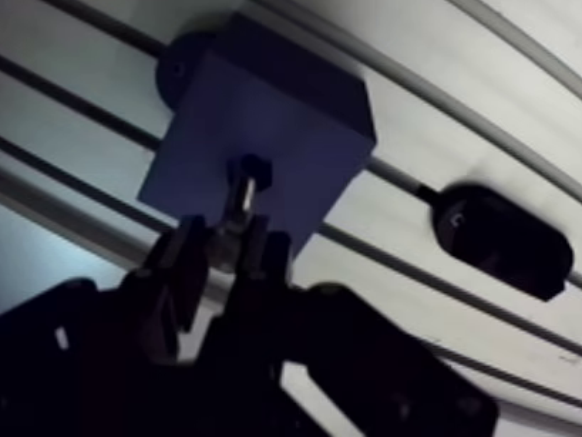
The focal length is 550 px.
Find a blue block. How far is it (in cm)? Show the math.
Position in the image: (272, 104)
Opposite edges: (180, 102), (347, 186)
Size in pixels = √((347 - 180)² + (186 - 102)²) = 187 px
Actual size ≈ 7.4 cm
Depth = focal length · actual size / size in pixels = 550 · 7.4 / 187 = 21.8 cm
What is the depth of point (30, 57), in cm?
26.2
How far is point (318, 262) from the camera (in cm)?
33.0
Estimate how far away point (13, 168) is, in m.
0.30
